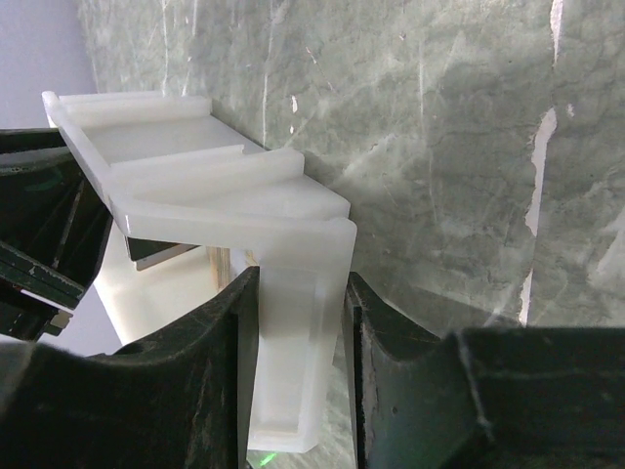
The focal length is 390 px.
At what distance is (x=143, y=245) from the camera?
22.7 centimetres

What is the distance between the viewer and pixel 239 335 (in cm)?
10.3

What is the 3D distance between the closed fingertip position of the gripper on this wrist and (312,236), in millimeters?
33

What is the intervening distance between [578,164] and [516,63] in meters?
0.03

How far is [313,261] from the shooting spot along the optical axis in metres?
0.12

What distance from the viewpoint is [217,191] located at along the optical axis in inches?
5.57

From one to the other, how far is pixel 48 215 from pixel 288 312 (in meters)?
0.11

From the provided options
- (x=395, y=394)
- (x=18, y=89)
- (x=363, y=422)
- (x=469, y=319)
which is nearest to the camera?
(x=395, y=394)

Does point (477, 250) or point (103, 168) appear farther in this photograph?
point (103, 168)

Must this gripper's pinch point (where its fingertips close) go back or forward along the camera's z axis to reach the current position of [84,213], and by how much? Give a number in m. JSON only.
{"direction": "forward", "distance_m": 0.022}

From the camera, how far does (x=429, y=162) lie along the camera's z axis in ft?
0.39

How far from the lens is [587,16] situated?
0.257 feet

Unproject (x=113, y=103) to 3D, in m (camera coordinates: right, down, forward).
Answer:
(-0.101, -0.063, 0.186)

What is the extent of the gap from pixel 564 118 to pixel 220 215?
9.4cm

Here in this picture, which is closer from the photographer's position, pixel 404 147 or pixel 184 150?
pixel 404 147

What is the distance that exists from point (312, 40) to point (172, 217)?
84 millimetres

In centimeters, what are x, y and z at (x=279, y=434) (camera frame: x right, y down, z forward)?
(-1.7, 8.7, 16.4)

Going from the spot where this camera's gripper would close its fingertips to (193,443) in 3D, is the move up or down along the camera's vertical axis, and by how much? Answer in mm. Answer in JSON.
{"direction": "down", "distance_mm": 22}

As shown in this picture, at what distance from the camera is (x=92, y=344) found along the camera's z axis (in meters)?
0.54

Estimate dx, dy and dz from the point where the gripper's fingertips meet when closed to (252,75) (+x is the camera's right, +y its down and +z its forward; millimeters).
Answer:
(-29, -91, 32)

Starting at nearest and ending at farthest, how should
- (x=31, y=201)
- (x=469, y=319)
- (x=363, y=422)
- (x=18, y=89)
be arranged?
1. (x=363, y=422)
2. (x=469, y=319)
3. (x=31, y=201)
4. (x=18, y=89)

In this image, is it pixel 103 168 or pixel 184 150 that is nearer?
pixel 103 168

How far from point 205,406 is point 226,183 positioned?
0.287 feet

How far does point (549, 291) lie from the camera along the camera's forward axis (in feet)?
0.33

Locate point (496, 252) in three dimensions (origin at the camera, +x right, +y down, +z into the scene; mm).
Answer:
(50, 6, 108)

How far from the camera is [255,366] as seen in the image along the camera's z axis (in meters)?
0.13

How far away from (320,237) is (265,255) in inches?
0.73
